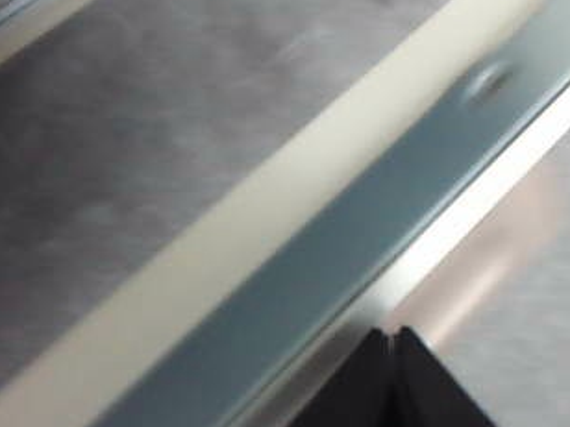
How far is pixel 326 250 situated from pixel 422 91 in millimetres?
38

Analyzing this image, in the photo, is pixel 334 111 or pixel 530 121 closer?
pixel 530 121

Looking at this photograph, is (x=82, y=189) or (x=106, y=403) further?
(x=82, y=189)

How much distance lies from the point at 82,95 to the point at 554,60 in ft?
0.588

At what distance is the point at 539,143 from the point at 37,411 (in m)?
0.091

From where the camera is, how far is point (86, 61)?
0.275 m

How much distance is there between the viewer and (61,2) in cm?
27.6

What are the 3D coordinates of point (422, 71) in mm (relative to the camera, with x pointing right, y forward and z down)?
(25, 152, -26)

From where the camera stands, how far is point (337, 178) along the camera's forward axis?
14.1 centimetres

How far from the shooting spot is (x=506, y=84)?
0.132 m

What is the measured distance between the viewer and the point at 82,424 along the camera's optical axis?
0.429ft

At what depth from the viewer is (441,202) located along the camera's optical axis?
0.120m

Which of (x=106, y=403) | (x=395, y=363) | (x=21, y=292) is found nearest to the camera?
(x=395, y=363)

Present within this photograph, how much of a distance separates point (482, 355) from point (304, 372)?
178 mm

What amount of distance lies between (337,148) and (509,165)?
0.116 ft

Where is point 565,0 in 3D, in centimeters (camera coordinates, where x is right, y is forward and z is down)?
(4.9, 14.0, -3.7)

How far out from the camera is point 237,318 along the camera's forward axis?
0.418 feet

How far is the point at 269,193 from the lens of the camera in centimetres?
15.1

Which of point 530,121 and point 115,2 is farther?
point 115,2

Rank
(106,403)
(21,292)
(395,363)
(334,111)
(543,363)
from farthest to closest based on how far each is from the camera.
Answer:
(543,363), (21,292), (334,111), (106,403), (395,363)

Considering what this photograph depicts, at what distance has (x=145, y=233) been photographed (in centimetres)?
26.8

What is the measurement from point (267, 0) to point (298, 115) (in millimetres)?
42

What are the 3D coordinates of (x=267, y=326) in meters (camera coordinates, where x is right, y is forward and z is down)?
(-0.002, 0.122, 0.016)
